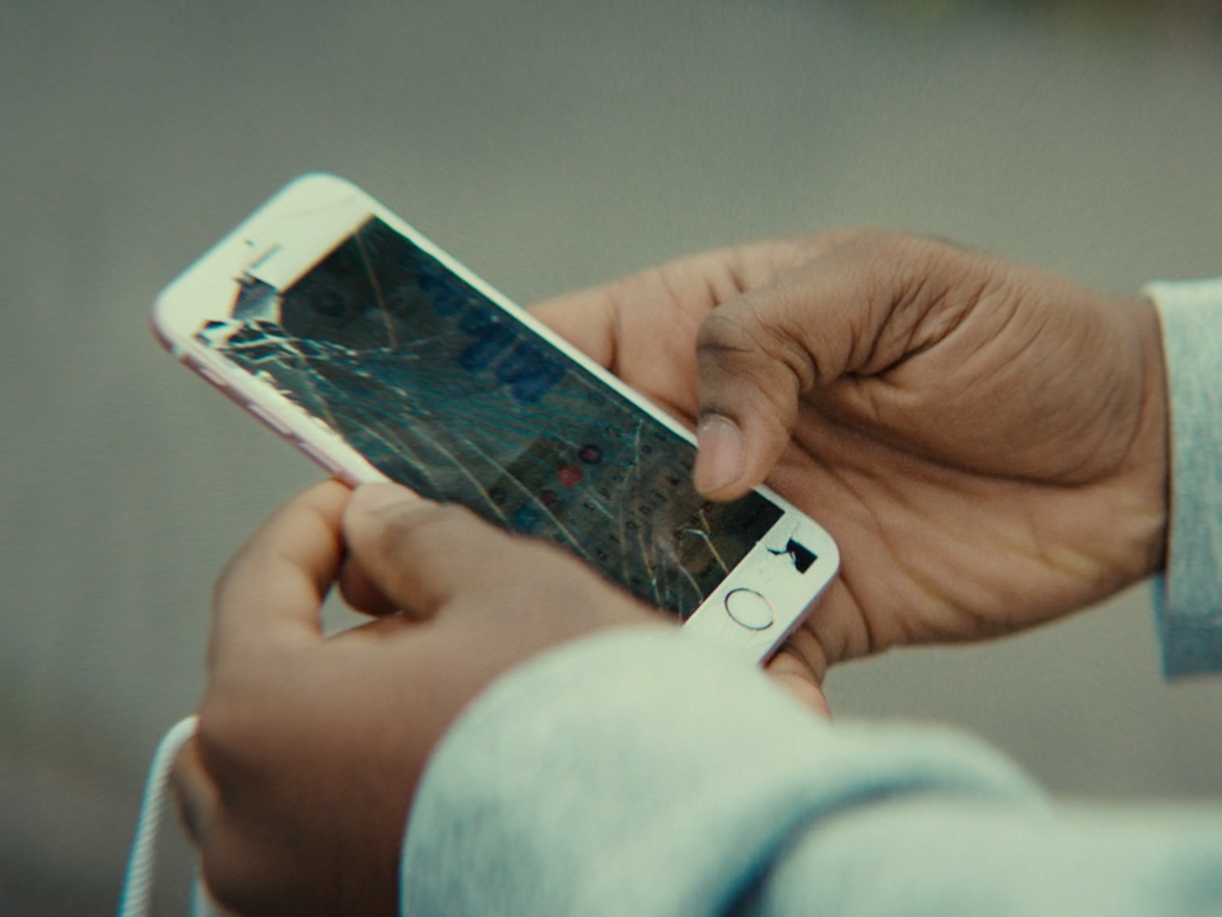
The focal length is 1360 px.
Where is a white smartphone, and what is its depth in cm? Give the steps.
Pixel: (476, 409)
Opposite edges: (200, 259), (812, 600)
Span in pixels = sqrt((812 - 200)**2 + (600 - 259)**2) = 701 px
Real span ~ 12.6 cm
Depth = focal length * real span / span in pixels = 1360 * 12.6 / 701 = 24.4 cm
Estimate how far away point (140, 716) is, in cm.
29.9
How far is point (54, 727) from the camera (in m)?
0.295
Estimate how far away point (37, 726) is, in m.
0.295
